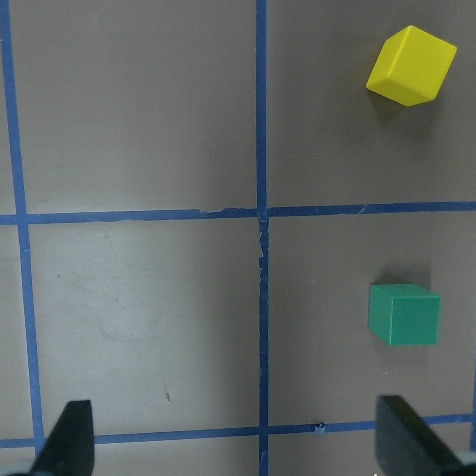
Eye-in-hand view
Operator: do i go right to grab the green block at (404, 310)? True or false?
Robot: True
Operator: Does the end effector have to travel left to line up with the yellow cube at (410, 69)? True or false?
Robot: False
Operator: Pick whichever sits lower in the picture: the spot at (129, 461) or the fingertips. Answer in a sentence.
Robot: The spot at (129, 461) is lower in the picture.
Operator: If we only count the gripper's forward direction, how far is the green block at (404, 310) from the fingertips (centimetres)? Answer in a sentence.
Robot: The approach-axis offset between the TCP and the green block at (404, 310) is 28.0 cm.
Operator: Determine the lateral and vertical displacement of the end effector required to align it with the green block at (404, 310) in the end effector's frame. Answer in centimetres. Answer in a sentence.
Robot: In the gripper's frame, pointing the fingers straight at the green block at (404, 310) calls for a shift of 18.8 cm to the right and 3.8 cm down.
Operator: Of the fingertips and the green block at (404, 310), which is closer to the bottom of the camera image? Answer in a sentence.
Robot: The fingertips are closer to the bottom edge than the green block at (404, 310).
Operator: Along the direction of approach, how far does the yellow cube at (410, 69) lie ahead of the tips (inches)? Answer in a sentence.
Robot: Looking down the gripper's axis, the fingertips are behind the yellow cube at (410, 69) by 10.6 in.
